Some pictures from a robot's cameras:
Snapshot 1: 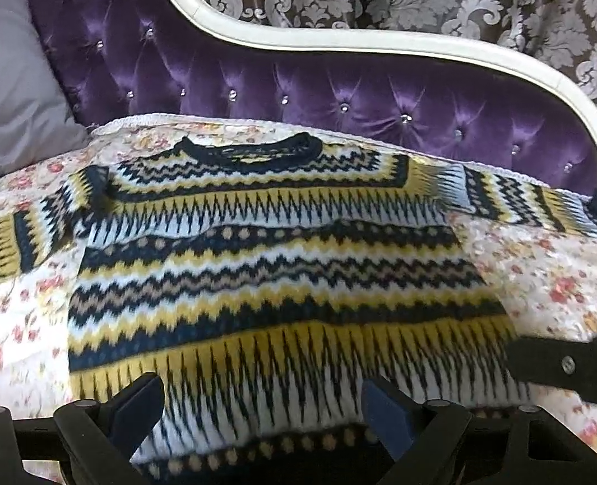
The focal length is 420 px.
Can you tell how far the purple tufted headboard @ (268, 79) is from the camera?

64.7 centimeters

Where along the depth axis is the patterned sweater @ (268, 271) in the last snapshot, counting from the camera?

35.7 centimeters

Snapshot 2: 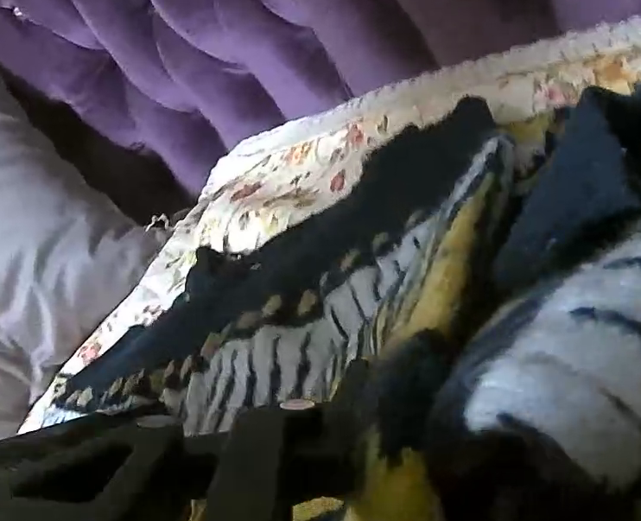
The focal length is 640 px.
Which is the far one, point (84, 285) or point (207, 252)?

point (84, 285)

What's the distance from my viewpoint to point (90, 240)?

54.5 centimeters

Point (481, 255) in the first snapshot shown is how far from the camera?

42.0 centimeters

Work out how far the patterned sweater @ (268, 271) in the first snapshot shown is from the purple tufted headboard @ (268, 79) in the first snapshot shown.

41.1 centimeters

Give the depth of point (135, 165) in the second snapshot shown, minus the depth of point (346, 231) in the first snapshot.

23.2 centimeters

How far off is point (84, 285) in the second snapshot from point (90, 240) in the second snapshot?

3.9 centimeters

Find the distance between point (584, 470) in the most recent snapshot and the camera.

6.9 centimeters

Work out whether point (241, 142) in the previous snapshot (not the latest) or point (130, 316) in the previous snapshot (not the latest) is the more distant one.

point (241, 142) in the previous snapshot (not the latest)

